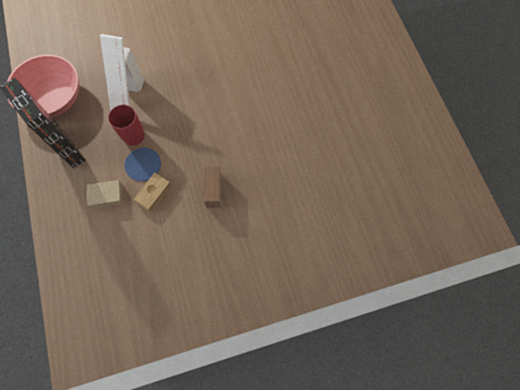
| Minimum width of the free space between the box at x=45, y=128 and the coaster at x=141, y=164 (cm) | 9.4 |
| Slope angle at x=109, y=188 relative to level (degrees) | 0 |
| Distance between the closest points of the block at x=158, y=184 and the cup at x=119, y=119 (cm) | 9.6 |
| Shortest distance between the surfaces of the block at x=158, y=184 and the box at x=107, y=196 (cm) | 2.9 |
